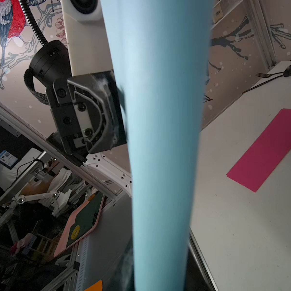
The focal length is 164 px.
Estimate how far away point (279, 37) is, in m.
0.704
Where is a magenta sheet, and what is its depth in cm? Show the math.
Location: (274, 148)
Endpoints: (261, 133), (286, 154)
Apparent size = √((286 - 261)² + (154 - 133)²) = 33 px
Physical size ≈ 10.2 cm
Depth = focal length · physical size / apparent size = 164 · 10.2 / 33 = 50.7 cm
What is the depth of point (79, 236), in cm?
83.8
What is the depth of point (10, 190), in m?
0.800
